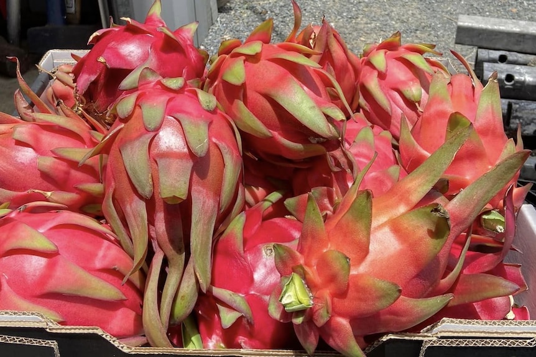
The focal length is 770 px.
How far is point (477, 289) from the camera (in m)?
0.485
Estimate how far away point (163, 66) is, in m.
0.588
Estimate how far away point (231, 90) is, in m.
0.533
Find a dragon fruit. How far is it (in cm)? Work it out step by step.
Location: (170, 189)
Endpoints: (168, 79), (170, 344)
Span in pixels = √((170 − 168)² + (344 − 79)²) = 265 px
Physical span ≈ 17.0 cm
Distance = focal length × physical span ÷ span in pixels = 770 × 17.0 ÷ 265 = 49.4 cm
